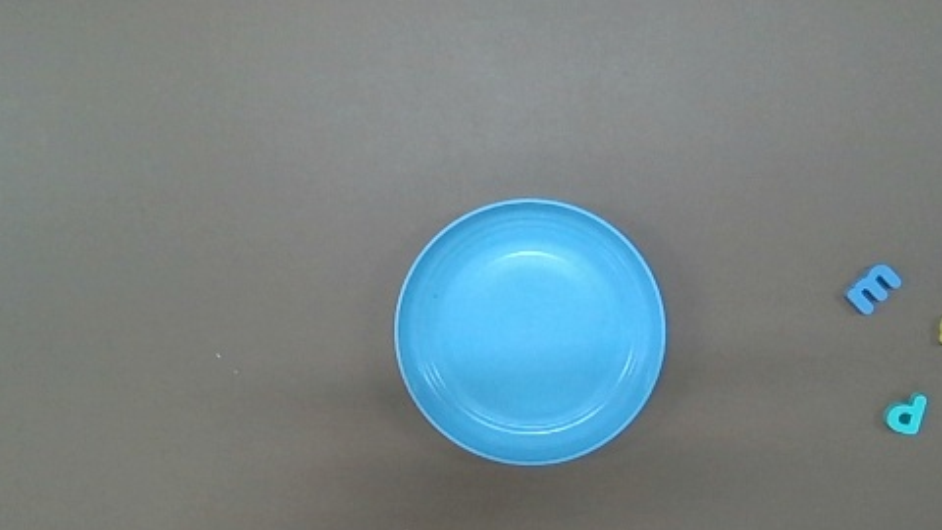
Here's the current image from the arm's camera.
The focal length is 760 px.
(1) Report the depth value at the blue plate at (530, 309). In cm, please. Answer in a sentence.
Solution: The depth of the blue plate at (530, 309) is 56.9 centimetres.
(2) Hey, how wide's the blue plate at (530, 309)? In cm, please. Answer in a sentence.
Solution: The blue plate at (530, 309) has a width of 19.4 centimetres.
